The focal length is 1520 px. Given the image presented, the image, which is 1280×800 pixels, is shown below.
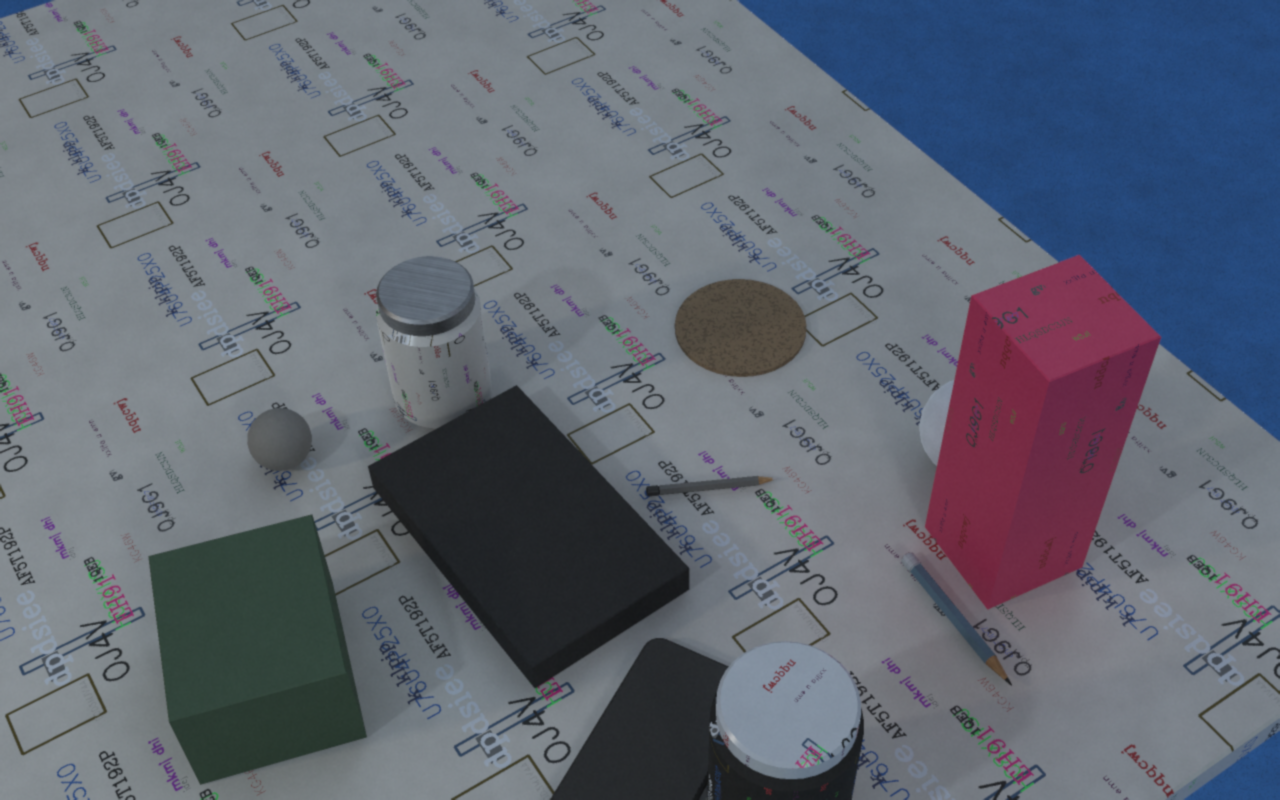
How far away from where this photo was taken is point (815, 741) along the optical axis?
2.477 feet

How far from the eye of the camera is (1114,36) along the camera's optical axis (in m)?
2.60

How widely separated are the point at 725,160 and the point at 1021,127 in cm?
133.9

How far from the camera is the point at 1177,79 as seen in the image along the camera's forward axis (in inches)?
99.26

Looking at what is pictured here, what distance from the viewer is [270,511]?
1015mm

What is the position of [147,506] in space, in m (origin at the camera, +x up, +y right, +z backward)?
(-0.072, -0.331, -1.020)

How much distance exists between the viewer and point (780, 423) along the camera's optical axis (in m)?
1.06

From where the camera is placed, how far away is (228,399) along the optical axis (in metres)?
1.08

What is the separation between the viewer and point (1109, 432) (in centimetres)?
86.1

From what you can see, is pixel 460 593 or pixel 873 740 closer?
pixel 873 740

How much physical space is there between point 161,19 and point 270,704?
0.79 meters

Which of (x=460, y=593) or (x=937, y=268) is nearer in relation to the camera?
(x=460, y=593)

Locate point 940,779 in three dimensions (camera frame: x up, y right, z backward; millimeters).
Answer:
(-219, 174, -876)

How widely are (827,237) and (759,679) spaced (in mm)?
494

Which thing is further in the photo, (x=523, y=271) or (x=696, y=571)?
(x=523, y=271)

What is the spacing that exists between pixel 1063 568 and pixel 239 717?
50.9 cm

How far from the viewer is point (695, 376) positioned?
108.9 cm
